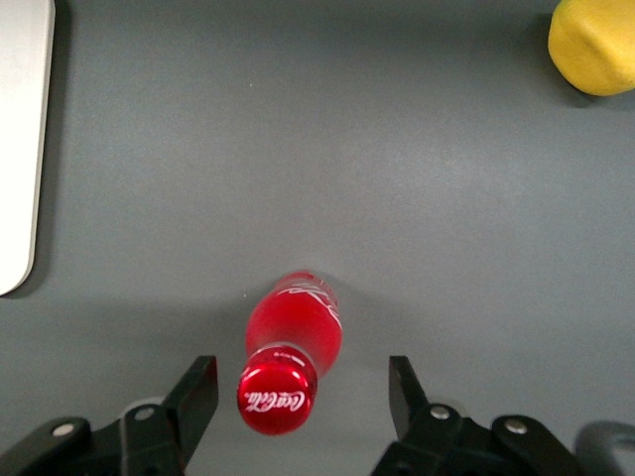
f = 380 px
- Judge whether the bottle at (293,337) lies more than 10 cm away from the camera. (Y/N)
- Y
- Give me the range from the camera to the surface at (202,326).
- ~31.0 cm
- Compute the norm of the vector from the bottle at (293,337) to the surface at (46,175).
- ~27.7 cm
